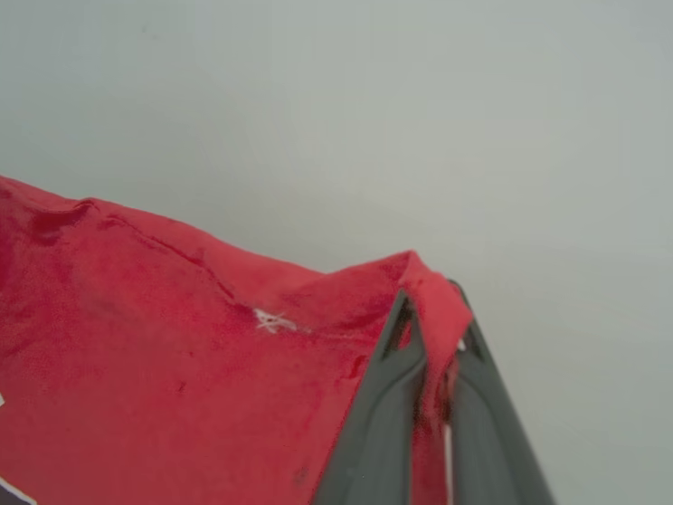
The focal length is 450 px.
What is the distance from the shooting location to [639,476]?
341 mm

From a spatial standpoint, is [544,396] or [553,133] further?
[544,396]

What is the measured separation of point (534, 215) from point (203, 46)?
30.2 centimetres

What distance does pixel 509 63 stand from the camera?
0.930ft

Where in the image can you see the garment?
[119, 352]

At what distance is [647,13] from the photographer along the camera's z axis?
244 mm

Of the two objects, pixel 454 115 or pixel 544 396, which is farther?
pixel 544 396

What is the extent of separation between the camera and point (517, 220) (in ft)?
1.03

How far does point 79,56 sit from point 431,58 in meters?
0.35

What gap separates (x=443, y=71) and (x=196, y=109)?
0.23 metres

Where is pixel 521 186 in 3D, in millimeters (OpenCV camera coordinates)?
(133, -49, 304)

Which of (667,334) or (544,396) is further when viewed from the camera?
(544,396)

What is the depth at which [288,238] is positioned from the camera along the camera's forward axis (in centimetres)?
42.6

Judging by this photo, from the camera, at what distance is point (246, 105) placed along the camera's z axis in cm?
39.4

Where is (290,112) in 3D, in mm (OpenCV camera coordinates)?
(-36, -114, 375)

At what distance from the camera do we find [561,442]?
367 millimetres

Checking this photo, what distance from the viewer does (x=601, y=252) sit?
29.1 centimetres

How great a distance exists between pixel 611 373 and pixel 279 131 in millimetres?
339
